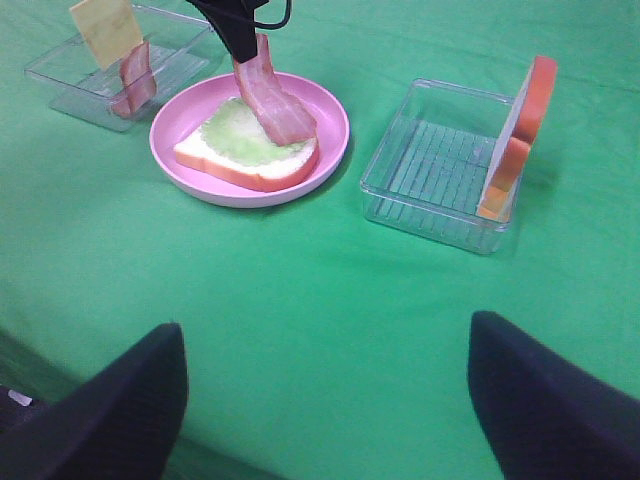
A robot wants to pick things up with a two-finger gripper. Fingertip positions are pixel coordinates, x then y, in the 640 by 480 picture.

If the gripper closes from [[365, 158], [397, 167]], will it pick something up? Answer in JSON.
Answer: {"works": true}

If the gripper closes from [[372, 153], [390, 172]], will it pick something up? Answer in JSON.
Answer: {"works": false, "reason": "off_balance"}

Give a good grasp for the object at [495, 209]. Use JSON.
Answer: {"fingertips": [[506, 93], [558, 106]]}

